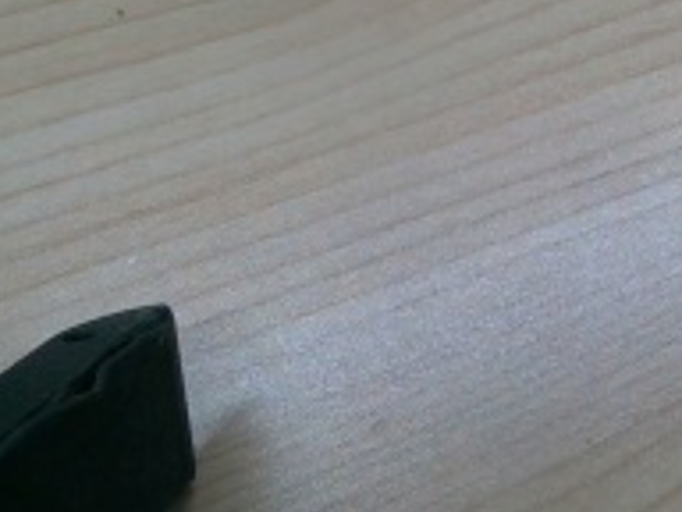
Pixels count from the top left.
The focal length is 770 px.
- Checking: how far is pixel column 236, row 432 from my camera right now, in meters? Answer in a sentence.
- The range from the camera to pixel column 236, row 432 is 0.103 meters.
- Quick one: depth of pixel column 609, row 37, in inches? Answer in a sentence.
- Pixel column 609, row 37 has a depth from the camera of 4.9 inches.
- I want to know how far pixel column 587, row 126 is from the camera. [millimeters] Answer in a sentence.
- Measured from the camera, pixel column 587, row 126 is 117 millimeters away.
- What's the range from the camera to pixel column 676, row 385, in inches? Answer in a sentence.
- From the viewpoint of this photo, pixel column 676, row 385 is 3.7 inches away.
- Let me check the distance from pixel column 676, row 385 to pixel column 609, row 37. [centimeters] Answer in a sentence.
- Pixel column 609, row 37 lies at a distance from pixel column 676, row 385 of about 6.1 centimeters.
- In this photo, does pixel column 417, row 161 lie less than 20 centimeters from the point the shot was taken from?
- Yes
